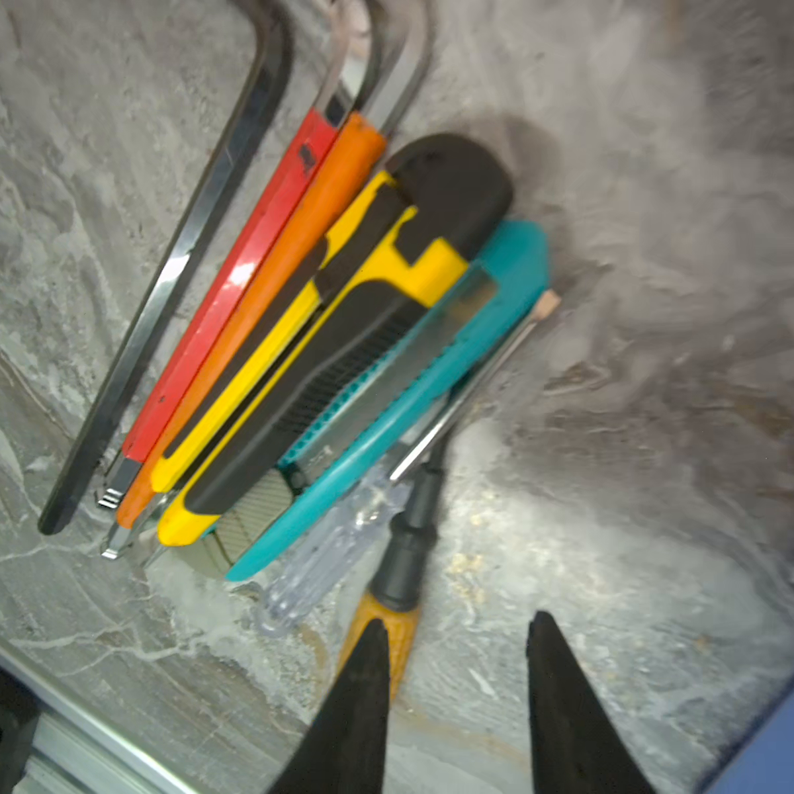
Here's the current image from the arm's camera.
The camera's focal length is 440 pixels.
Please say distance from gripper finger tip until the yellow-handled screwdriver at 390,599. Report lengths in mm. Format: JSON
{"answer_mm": 48}
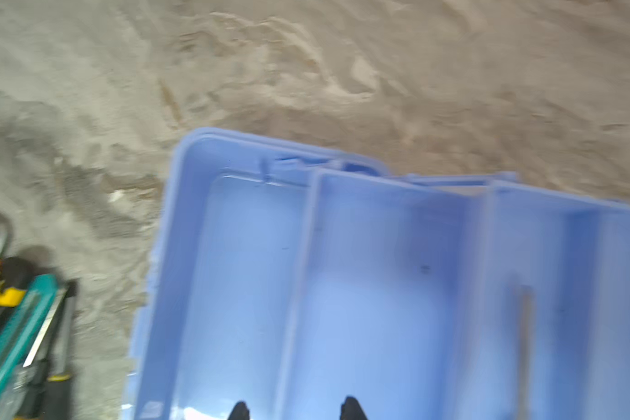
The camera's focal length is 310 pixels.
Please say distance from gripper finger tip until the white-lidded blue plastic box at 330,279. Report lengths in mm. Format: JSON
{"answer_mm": 110}
